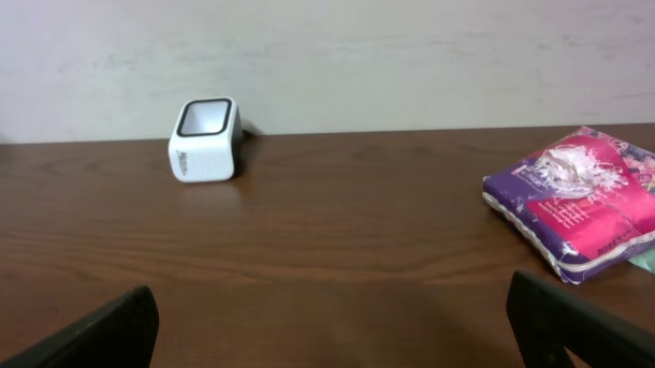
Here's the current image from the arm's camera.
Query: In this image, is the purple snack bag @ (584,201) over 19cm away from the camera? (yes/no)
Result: yes
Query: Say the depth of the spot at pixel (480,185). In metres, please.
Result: About 0.443m.
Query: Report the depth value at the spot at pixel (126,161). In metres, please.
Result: Roughly 0.569m.
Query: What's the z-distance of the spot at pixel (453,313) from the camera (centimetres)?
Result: Around 28.4cm.
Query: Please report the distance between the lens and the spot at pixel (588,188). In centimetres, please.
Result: 29.9cm, roughly.
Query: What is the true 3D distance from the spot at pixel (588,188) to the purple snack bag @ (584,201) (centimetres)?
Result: Somewhere around 1.5cm.
